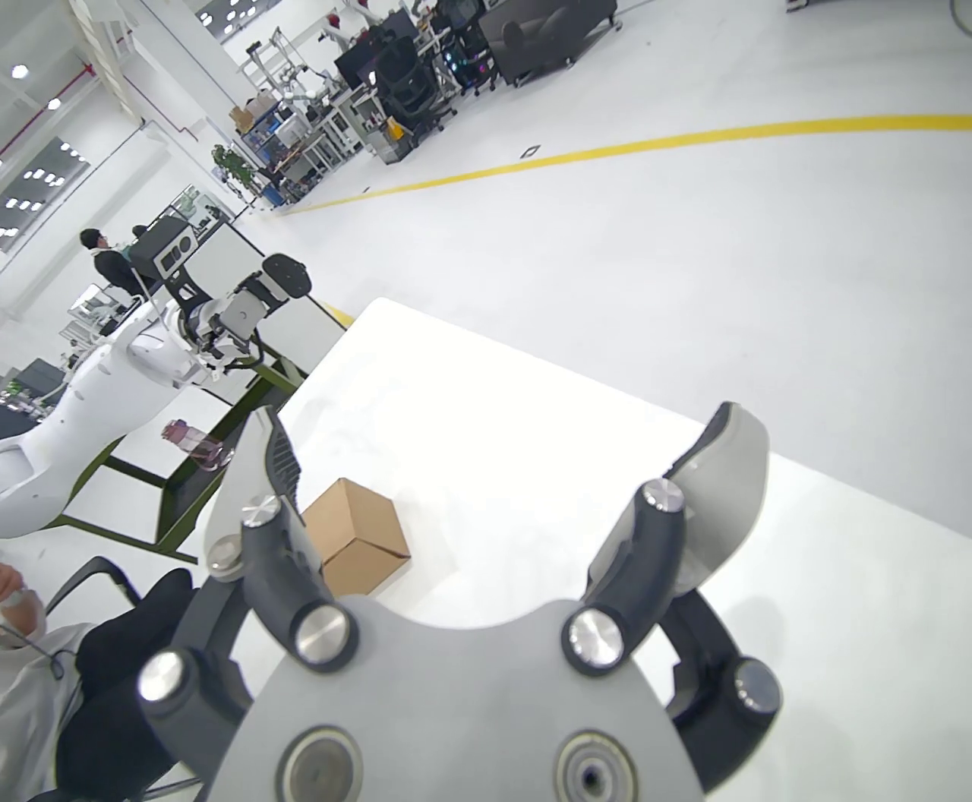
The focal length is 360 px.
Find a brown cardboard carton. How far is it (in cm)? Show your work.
Location: (352, 525)
Opposite edges: (335, 481), (376, 587)
Size in the image = √((376 − 335)² + (587 − 481)²) = 114 px
True size ≈ 12.1 cm
Depth = focal length × true size / size in the image = 360 × 12.1 / 114 = 38.2 cm
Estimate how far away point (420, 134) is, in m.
3.424
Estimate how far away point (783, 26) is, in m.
1.681
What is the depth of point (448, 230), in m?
2.190
